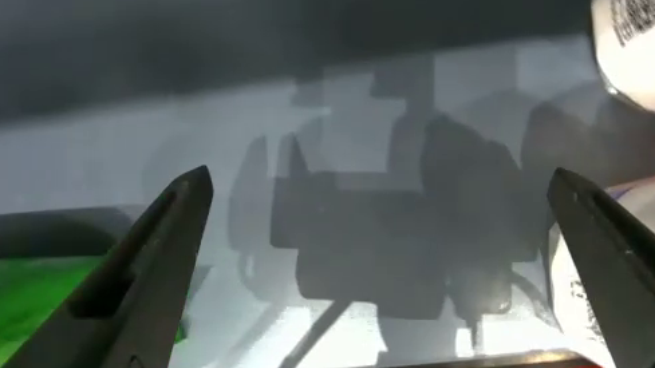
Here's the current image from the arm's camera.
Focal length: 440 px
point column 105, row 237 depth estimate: 21.1 cm
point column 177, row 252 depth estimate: 10.7 cm
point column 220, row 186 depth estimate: 20.6 cm
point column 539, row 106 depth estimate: 19.0 cm
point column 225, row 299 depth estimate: 19.6 cm
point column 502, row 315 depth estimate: 17.9 cm
